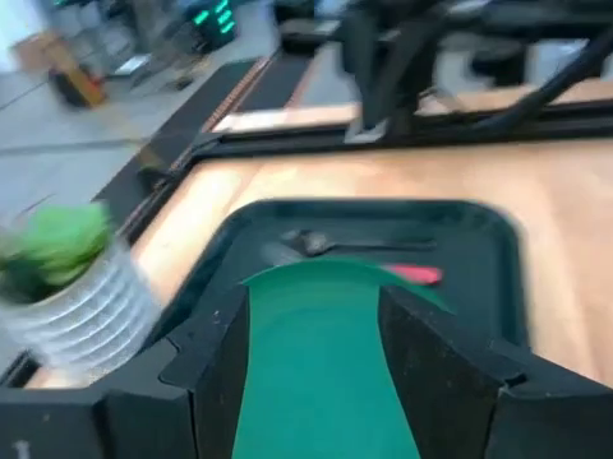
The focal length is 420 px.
### Is the tray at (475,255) inside 20 cm of the manipulator's finger tips?
A) Yes
B) No
B

